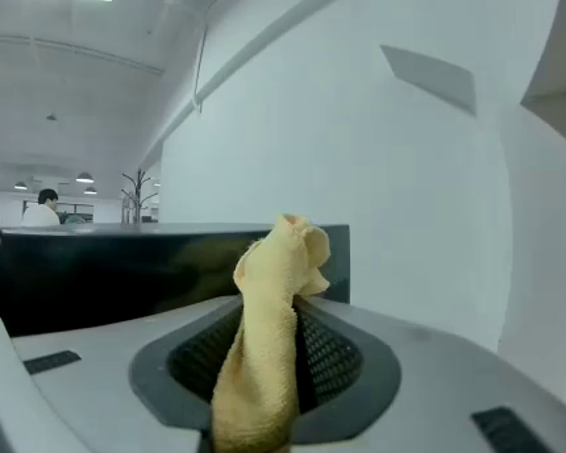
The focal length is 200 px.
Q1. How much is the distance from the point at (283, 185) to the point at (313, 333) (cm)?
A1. Somewhere around 68.1 centimetres.

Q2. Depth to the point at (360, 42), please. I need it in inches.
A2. Roughly 19.0 inches from the viewpoint.

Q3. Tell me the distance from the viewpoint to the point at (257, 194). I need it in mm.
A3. Its depth is about 839 millimetres.

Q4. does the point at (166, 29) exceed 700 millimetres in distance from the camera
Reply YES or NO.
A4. YES

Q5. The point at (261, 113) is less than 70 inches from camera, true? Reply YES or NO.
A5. YES

